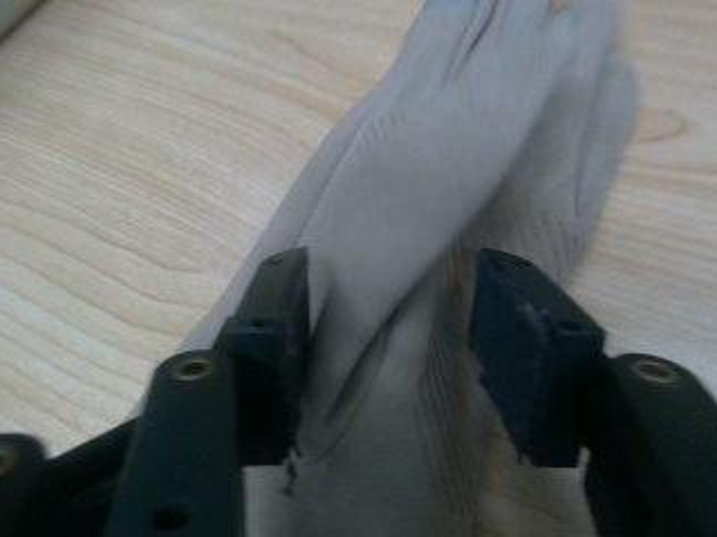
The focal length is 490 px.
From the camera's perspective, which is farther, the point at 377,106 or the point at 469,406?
the point at 377,106

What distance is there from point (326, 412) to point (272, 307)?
1.14 inches

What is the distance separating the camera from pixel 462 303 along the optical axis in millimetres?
102

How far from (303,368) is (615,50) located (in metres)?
0.140

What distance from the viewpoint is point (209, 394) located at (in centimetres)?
6.2

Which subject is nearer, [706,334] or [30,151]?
[706,334]

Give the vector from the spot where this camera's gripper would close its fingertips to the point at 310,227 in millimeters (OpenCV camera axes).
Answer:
(-18, -17, 10)

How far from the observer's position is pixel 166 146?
6.43 inches

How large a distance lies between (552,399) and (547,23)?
13.3cm

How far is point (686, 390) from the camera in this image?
0.064 metres

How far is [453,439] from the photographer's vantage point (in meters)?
0.089

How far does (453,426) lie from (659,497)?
0.042m

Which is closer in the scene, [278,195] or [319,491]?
[319,491]

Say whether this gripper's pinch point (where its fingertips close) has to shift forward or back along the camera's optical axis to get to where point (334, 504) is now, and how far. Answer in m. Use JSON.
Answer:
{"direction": "back", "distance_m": 0.027}

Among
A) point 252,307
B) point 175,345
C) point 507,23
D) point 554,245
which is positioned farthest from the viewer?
point 507,23

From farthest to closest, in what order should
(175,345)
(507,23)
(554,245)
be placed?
(507,23)
(175,345)
(554,245)

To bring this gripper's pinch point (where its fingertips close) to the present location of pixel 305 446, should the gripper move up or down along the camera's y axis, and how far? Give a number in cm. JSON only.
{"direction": "down", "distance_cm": 2.7}

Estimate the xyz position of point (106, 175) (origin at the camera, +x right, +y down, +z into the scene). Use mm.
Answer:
(-85, -31, 161)

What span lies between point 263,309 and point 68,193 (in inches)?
4.80

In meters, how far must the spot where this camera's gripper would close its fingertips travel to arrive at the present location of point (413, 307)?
0.013

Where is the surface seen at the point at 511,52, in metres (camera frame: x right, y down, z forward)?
(0.043, -0.061, 0.139)

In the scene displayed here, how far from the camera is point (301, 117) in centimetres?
16.1

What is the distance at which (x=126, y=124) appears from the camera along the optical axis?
6.74 inches

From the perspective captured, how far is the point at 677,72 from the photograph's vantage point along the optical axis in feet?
0.483

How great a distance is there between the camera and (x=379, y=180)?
4.79 inches

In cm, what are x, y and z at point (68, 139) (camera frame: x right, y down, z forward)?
(-10.5, -4.7, 17.2)

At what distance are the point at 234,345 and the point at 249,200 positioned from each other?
0.085 meters
